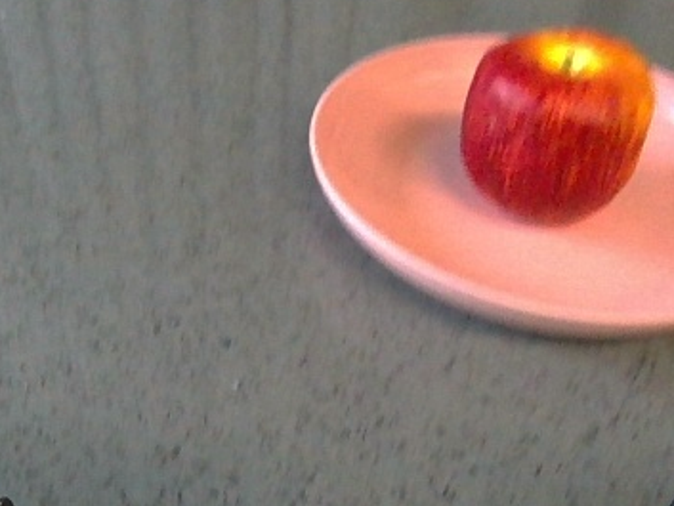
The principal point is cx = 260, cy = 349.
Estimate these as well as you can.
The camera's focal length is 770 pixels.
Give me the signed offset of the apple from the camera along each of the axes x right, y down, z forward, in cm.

10.5, -8.2, 26.9

